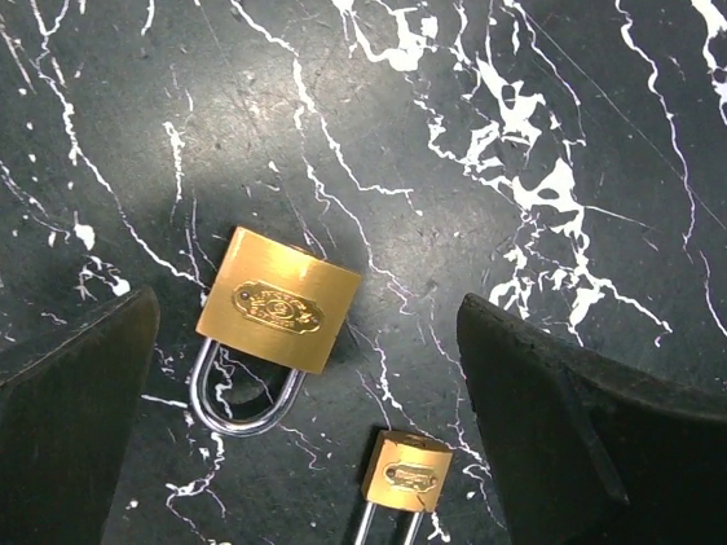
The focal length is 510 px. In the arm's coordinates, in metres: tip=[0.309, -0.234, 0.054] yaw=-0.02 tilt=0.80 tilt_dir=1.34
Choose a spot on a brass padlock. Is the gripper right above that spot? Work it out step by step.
Brass padlock: at (277, 304)
Going straight down, the gripper lands at: (291, 287)
Offset right in the image ≈ -0.004 m
Offset up in the image ≈ -0.006 m
Image right, in the arm's axes = (cos(yaw), sin(yaw)) = (cos(-0.02), sin(-0.02)) = (1.000, -0.020)
Image up, in the arm's axes = (-sin(yaw), cos(yaw)) = (0.020, 1.000)
Move = offset right × image right + offset up × image up = -0.004 × (1.000, -0.020) + (-0.006) × (0.020, 1.000) = (-0.004, -0.006) m
New position = tip + move = (0.309, -0.234) + (-0.004, -0.006) = (0.305, -0.240) m
Distance to move = √((-0.004)² + (-0.006)²) = 0.007 m
Lined up (within 0.02 m)? 0.007 < 0.02, so yes
